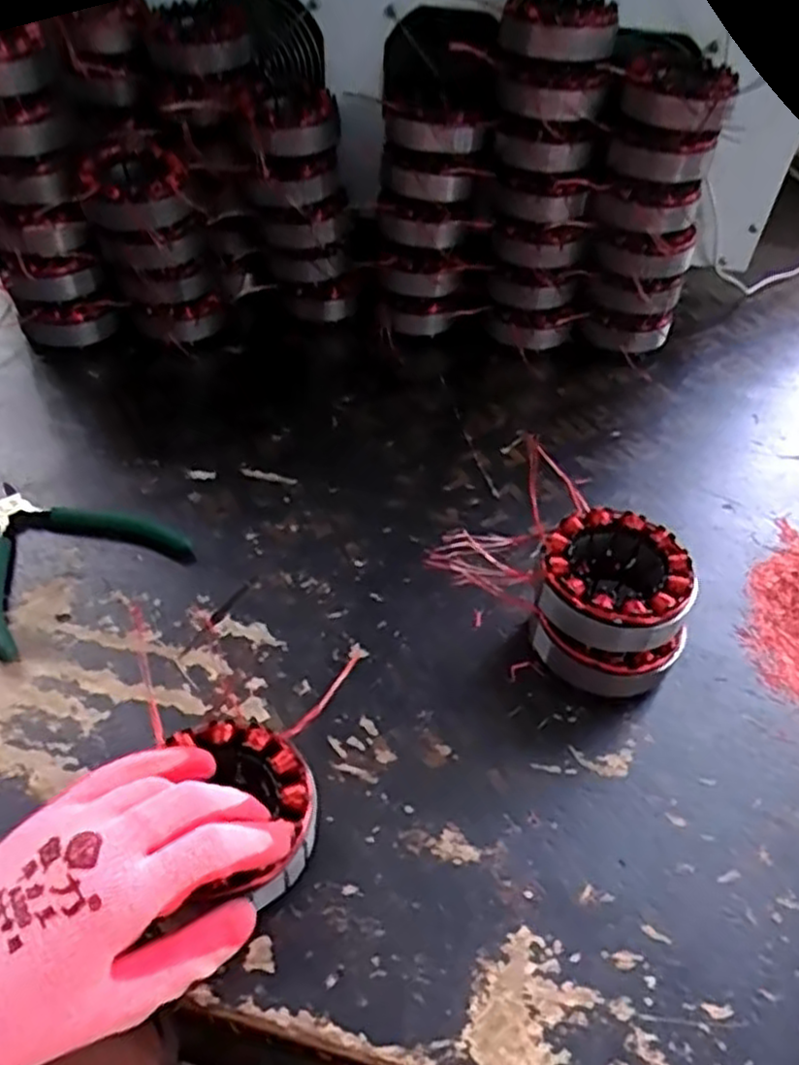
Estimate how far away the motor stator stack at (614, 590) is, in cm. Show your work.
Edge pixels: (611, 508), (611, 699)
Real span ~ 11.4 cm
Span in the image = 699 - 508 = 191 px
Focal length ~ 730 px
Depth = focal length * real span / span in the image = 730 * 11.4 / 191 = 43.6 cm
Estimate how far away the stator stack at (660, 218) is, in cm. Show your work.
Edge pixels: (679, 45), (603, 350)
Real span ~ 26.8 cm
Span in the image = sqrt((679 - 603)**2 + (350 - 45)**2) = 314 px
Depth = focal length * real span / span in the image = 730 * 26.8 / 314 = 62.3 cm
